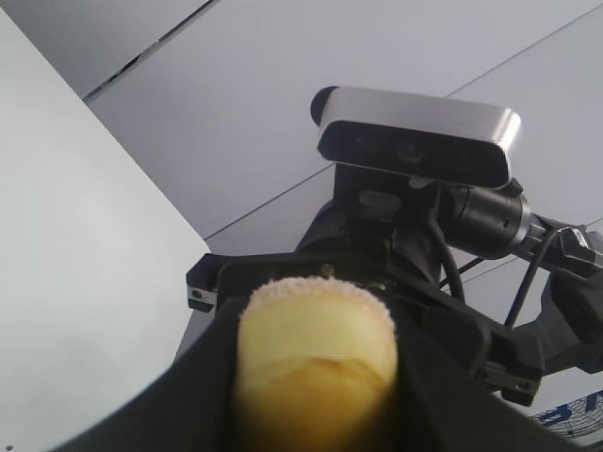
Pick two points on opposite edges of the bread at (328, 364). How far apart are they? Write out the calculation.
Actual size ≈ 2.9 cm
Edges: (237, 364), (397, 364)
Size in the image = 397 - 237 = 160 px
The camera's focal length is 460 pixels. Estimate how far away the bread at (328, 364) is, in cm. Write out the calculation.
Distance from the camera = focal length * actual size / size in the image = 460 * 2.9 / 160 = 8.3 cm
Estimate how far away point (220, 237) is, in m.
0.951
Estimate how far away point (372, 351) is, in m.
0.082
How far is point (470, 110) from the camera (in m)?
0.181
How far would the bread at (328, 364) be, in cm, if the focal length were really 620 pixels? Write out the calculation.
Distance from the camera = focal length * actual size / size in the image = 620 * 2.9 / 160 = 11.2 cm
